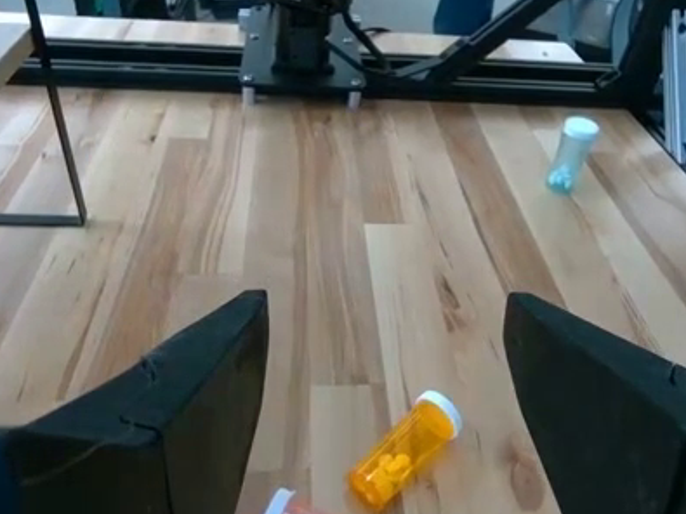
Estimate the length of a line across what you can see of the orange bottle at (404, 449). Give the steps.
Physical span ≈ 2.6 cm
Endpoints: (387, 434), (425, 469)
Span in pixels = √((425 - 387)² + (469 - 434)²) = 52 px
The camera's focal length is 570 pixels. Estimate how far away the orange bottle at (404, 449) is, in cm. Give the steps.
Distance from the camera = focal length · physical span / span in pixels = 570 · 2.6 / 52 = 28.5 cm
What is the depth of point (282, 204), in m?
0.447
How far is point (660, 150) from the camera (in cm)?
56.3
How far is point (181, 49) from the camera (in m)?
0.599
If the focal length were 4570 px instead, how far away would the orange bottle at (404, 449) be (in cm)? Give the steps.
Distance from the camera = focal length · physical span / span in pixels = 4570 · 2.6 / 52 = 228.5 cm
